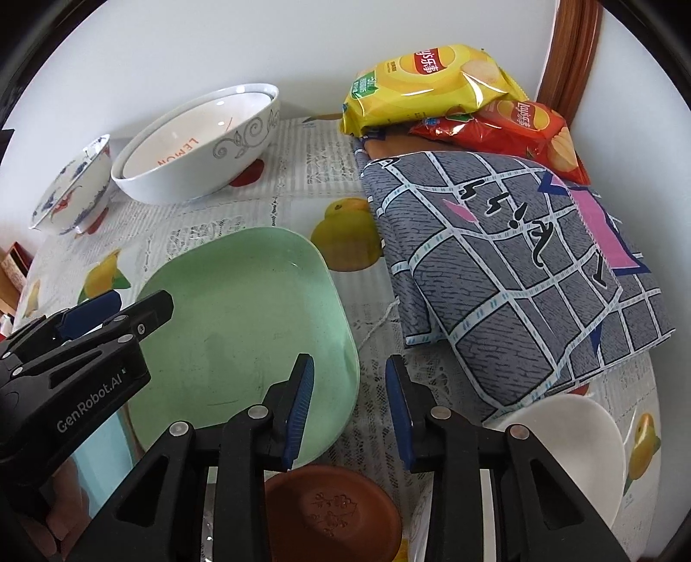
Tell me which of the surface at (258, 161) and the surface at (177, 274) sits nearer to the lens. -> The surface at (177, 274), it seems.
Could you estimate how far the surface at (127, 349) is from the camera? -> Its depth is about 6.9 centimeters.
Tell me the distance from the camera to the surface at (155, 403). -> Its depth is about 12.5 centimeters.
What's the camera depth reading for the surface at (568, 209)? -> About 15.5 centimeters from the camera.
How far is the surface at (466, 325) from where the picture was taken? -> Maybe 10.6 centimeters.
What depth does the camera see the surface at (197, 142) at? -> Somewhere near 25.8 centimeters.
